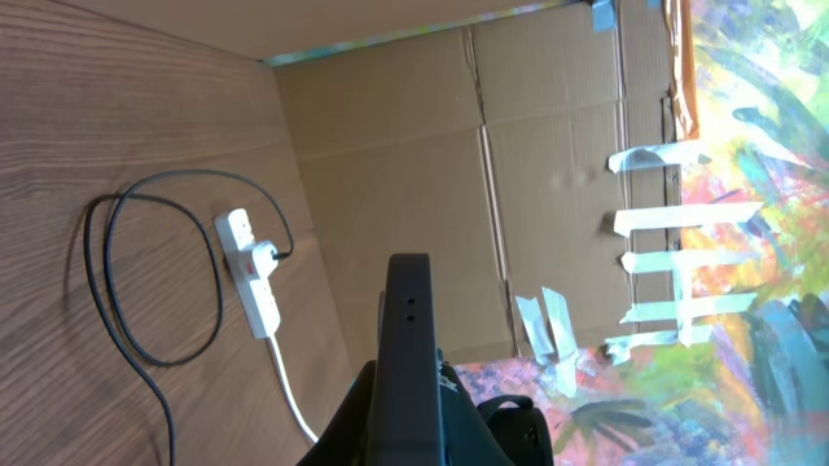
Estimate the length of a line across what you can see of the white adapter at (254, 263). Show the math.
Physical size ≈ 20.4 cm
Opposite edges: (236, 210), (276, 329)
Apparent size = √((276 − 236)² + (329 − 210)²) = 126 px
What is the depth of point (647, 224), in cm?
97.5
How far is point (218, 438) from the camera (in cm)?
53.5
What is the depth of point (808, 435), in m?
1.108
